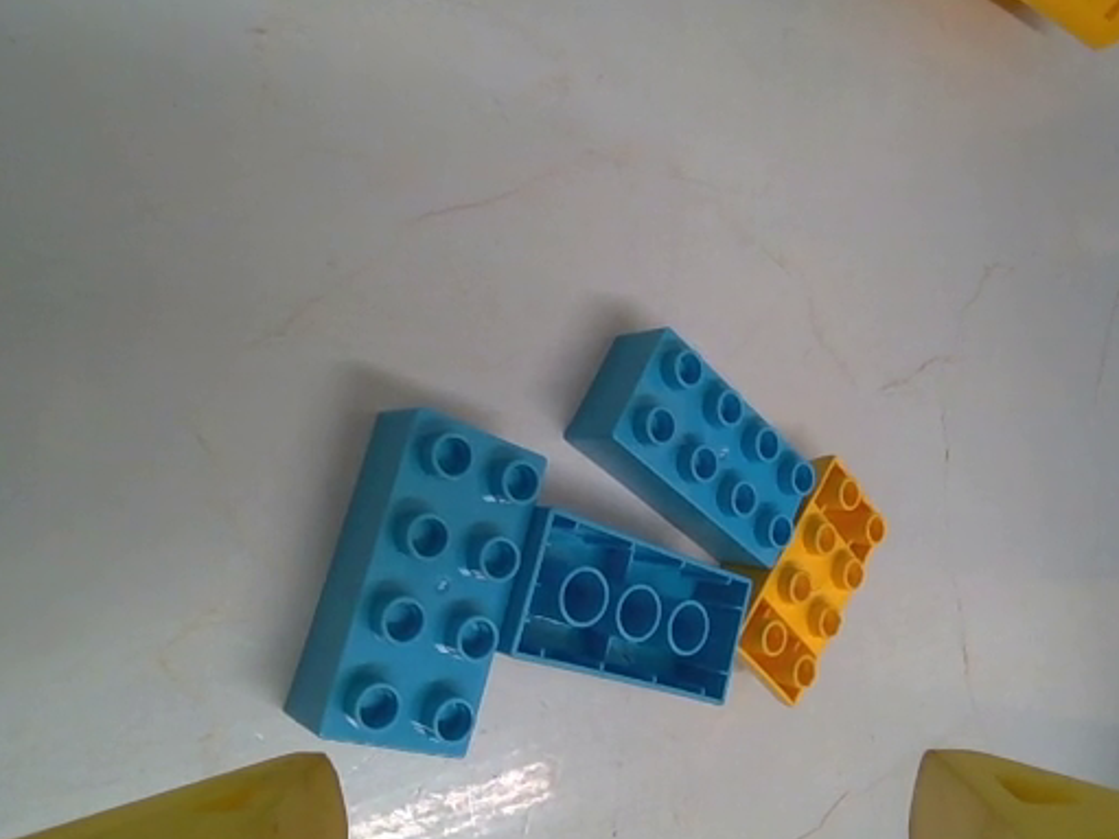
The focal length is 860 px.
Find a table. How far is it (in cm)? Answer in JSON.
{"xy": [174, 215], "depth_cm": 15.5}
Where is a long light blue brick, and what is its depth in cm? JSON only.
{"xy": [695, 445], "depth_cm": 20.6}
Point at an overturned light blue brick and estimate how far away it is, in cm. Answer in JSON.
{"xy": [627, 605], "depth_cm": 20.0}
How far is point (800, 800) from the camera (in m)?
0.263
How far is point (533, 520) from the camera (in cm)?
17.9
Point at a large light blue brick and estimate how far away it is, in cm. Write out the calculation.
Position in the image: (408, 588)
Opposite edges: (371, 745), (472, 428)
Size in pixels = sqrt((472 - 371)^2 + (745 - 428)^2) = 333 px
Real size ≈ 6.3 cm
Depth = focal length * real size / size in pixels = 860 * 6.3 / 333 = 16.3 cm
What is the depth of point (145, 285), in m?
0.152
